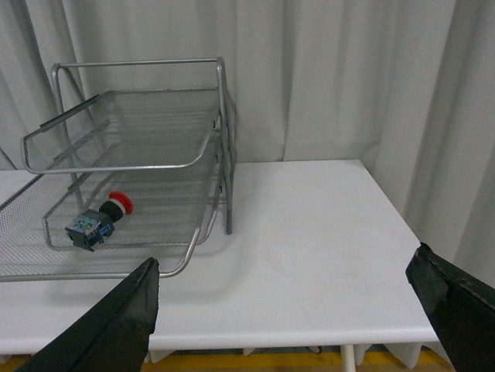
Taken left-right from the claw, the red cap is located 18 centimetres left.
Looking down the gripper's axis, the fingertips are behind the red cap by 27 centimetres.
